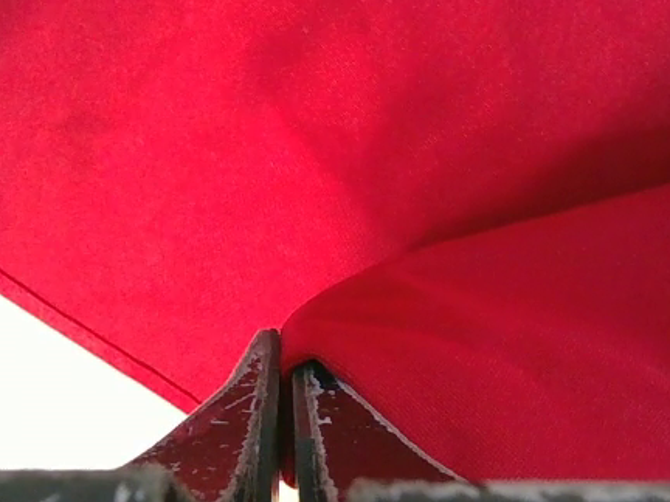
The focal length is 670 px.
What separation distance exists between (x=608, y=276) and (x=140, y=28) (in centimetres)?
14.8

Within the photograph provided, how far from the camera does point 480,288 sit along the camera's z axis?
198mm

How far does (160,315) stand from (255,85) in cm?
8.7

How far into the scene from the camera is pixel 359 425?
0.296ft

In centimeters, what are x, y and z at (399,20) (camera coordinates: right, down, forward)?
(1.6, -5.9, 17.1)

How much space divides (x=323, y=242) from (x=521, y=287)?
60mm

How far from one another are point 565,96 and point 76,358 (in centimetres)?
18.3

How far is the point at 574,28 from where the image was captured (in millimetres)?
170

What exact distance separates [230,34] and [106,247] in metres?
0.081

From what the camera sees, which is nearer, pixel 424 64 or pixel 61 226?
pixel 424 64

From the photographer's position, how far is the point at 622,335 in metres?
0.196

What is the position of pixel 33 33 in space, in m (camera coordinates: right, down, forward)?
(-0.083, -0.060, 0.180)

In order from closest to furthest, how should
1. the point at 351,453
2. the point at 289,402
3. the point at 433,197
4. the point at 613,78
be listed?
the point at 351,453
the point at 289,402
the point at 613,78
the point at 433,197

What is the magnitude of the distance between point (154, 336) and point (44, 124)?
3.12 inches

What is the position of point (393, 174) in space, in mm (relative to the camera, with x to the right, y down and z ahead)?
(16, -22, 192)

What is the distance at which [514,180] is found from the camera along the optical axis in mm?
191

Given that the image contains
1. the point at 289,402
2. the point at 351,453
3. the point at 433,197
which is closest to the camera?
the point at 351,453

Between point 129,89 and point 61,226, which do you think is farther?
point 61,226

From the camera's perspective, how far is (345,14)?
0.564 ft

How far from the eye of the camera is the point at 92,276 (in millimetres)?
218

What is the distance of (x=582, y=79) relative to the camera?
0.576 ft

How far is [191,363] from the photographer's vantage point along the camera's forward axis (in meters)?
0.233

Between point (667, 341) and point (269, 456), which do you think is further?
point (667, 341)
